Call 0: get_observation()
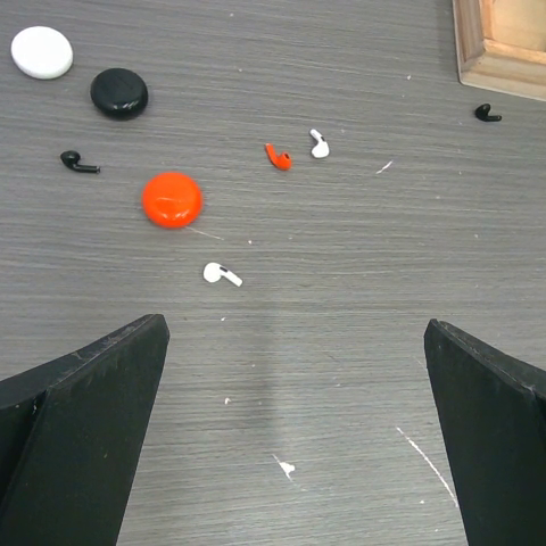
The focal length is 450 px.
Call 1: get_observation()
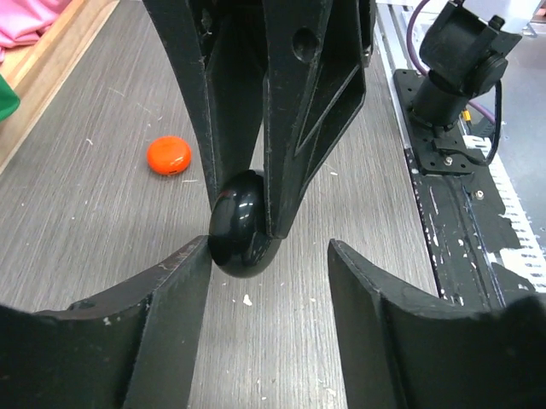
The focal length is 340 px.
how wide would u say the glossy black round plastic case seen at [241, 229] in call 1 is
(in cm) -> 2.3 centimetres
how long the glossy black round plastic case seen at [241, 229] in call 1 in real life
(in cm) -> 4.1 centimetres
